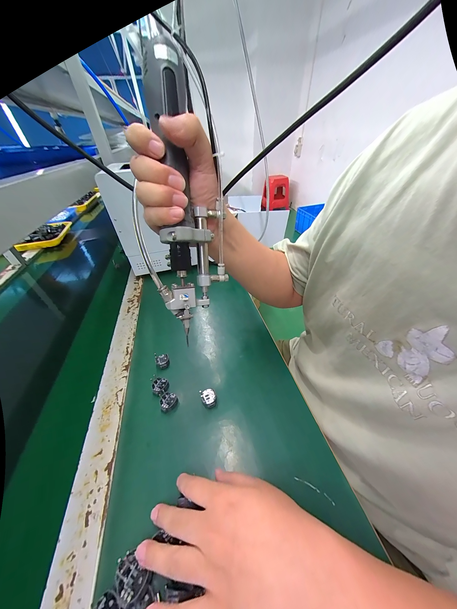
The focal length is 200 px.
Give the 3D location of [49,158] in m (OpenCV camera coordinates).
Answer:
(-0.593, -0.483, 0.647)

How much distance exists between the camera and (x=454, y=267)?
0.512 ft

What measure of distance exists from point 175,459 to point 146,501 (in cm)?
4.9

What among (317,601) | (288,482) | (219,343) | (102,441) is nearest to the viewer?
(317,601)

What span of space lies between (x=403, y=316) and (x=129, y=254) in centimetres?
60.0

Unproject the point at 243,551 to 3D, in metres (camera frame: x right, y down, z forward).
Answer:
(0.012, 0.202, 0.160)

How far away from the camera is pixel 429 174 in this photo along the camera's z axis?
0.573 ft

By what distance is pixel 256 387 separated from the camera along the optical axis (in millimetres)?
341

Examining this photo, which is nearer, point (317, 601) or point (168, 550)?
point (317, 601)

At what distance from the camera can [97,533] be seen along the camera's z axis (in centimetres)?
22.2

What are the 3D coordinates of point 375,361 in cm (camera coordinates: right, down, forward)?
(17.6, 6.9, 23.5)

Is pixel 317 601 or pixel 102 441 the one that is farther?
pixel 102 441

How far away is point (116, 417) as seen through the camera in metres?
0.314

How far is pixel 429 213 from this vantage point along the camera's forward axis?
0.558 feet

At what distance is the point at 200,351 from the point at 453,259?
0.373 meters

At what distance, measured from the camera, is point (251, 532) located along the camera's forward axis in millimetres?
166

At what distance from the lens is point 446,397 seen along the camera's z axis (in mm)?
165

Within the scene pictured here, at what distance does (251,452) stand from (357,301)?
0.817 feet

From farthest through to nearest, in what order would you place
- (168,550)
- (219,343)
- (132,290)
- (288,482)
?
(132,290) > (219,343) > (288,482) > (168,550)

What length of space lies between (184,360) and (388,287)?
1.123ft

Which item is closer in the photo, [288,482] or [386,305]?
[386,305]

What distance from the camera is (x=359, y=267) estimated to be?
236 mm

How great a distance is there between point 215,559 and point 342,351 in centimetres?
25.4
